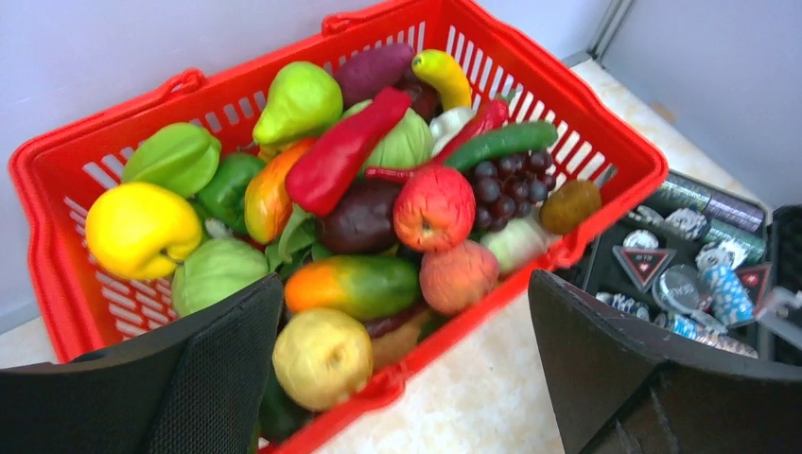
Forward gap along the tool axis between gripper tips and the cabbage at (224, 267)?
Options: 34 millimeters | 103 millimeters | 59 millimeters | 181 millimeters
Answer: 103 millimeters
How far off are the gripper fingertips from the red basket at (101, 309)?
Options: 178 millimeters | 251 millimeters
Answer: 251 millimeters
How far forward is the red chili at (322, 175), measured from the fingertips along where the gripper points?
Options: 273 millimeters | 93 millimeters | 159 millimeters | 54 millimeters
Answer: 159 millimeters
Please say if the cabbage at (224, 267) is on the left or right of the tool.
Options: left | right
Answer: left
Left or right of the claw is the red chili at (322, 175)?
Options: right | left
Answer: left
